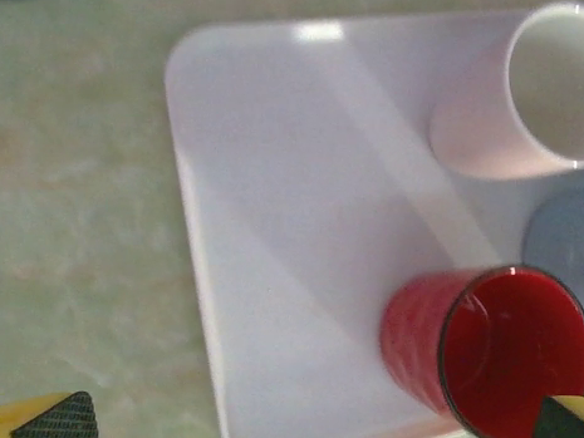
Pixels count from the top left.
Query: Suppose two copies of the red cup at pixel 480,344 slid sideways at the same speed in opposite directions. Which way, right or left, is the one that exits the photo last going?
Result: left
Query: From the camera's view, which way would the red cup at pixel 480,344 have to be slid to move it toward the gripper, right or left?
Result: left
